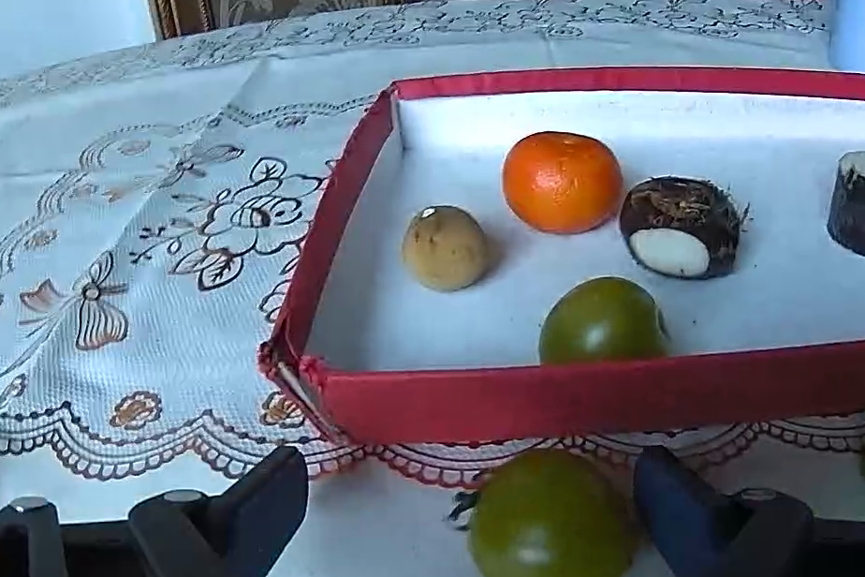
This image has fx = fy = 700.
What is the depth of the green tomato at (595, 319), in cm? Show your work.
True size ~ 3.1 cm
Edges: (542, 323), (660, 316)
Size in the image = sqrt((660 - 542)**2 + (323 - 316)**2) = 118 px
Distance from the camera = focal length * true size / size in the image = 700 * 3.1 / 118 = 18.4 cm
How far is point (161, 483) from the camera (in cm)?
17.5
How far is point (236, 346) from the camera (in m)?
0.223
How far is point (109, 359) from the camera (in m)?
0.218
